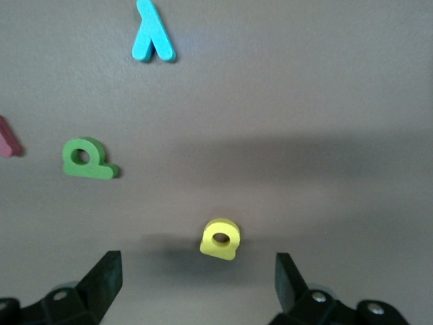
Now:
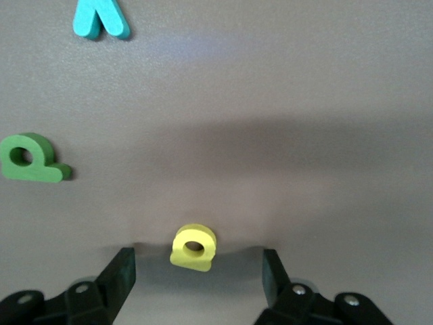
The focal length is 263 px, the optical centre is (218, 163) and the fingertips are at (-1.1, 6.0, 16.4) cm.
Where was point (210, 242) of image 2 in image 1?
[235, 234]
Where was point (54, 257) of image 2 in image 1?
[98, 245]
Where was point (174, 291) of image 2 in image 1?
[201, 277]
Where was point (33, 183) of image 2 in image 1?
[86, 180]
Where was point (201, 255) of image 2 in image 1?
[227, 245]
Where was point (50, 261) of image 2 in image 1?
[94, 248]
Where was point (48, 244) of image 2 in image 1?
[94, 232]
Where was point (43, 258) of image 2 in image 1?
[88, 245]
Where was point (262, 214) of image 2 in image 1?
[280, 212]
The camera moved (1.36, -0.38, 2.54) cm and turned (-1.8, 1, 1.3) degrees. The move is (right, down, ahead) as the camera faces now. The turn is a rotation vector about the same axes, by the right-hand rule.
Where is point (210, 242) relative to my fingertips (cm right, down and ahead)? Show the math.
Match in image 1: (235, 234)
Lens distortion: small
Without the rotation = (235, 234) rotated by (1.8, -1, -1.3) degrees = (232, 225)
Shift in x = 232 − 210 = 22 px
Pixels from centre = 232 − 218 = 14 px
Depth = (focal length × move right − pixels from centre × move ahead) / shift = (263 × 1.36 − 14 × 2.54) / 22 = (357.68 − 35.56) / 22 = 322.12 / 22 = 14.6 cm
Right of the camera = (x − centre x) × depth / focal length = (210 − 218) × 14.6 / 263 = -0.4 cm
Down from the camera = (y − centre y) × depth / focal length = (242 − 163) × 14.6 / 263 = 4.4 cm
From the fingertips = (right, down, depth) − fingertips = (-0.4, 4.4, 14.6) − (-1.1, 6.0, 16.4) = (0.7, -1.6, -1.8) cm
Between the fingers? maybe
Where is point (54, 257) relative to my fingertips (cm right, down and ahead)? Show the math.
Match in image 1: (98, 245)
Lens distortion: small
Without the rotation = (98, 245) rotated by (1.8, -1, -1.3) degrees = (95, 239)
Shift in x = 95 − 54 = 41 px
Pixels from centre = 95 − 218 = -123 px
Depth = (focal length × move right − pixels from centre × move ahead) / shift = (263 × 1.36 − (-123) × 2.54) / 41 = (357.68 − (-312.42)) / 41 = 670.1 / 41 = 16.3 cm
Right of the camera ≈ -10.3 cm
Down from the camera ≈ 5.9 cm
From the fingertips = (right, down, depth) − fingertips = (-10.3, 5.9, 16.3) − (-1.1, 6.0, 16.4) = (-9.2, -0.1, -0.1) cm
Between the fingers? no
